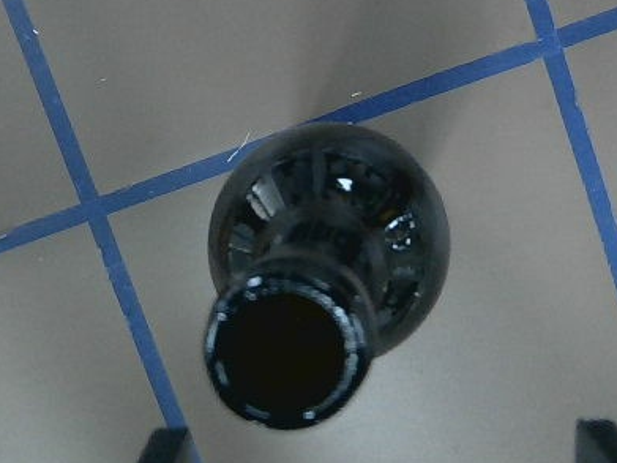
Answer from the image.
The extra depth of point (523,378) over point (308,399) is 0.23 metres.
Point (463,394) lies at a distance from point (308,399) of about 0.25 metres.
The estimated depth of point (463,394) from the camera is 0.38 metres.
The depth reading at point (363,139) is 0.22 metres.
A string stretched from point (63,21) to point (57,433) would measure 0.22 metres.
